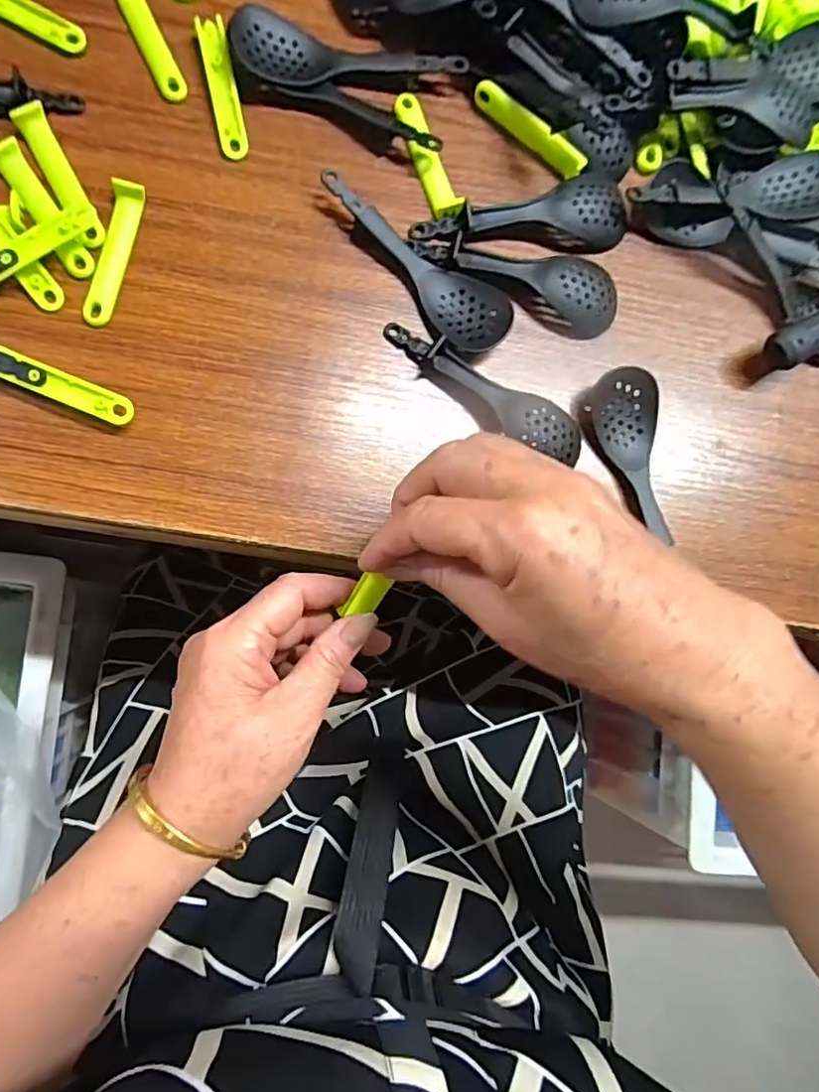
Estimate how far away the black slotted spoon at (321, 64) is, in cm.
32.4
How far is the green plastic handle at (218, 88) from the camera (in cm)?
32.2
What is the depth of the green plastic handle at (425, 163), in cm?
32.9
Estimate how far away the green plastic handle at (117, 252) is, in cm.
31.0
